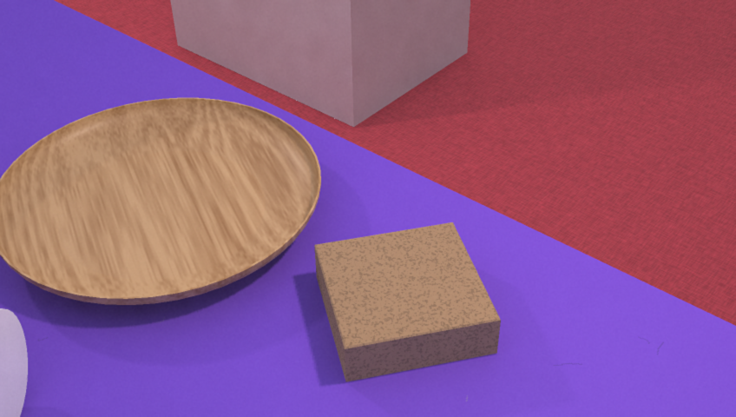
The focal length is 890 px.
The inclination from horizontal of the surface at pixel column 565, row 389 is 0°.
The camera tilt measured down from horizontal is 39°.
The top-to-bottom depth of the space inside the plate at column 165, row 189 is 0.9in.
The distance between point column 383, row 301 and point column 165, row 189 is 8.0in.
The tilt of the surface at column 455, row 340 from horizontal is 90°.
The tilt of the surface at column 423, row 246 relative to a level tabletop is 0°.
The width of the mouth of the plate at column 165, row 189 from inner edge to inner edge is 8.3in.
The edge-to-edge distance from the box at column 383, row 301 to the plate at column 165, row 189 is 0.7in.
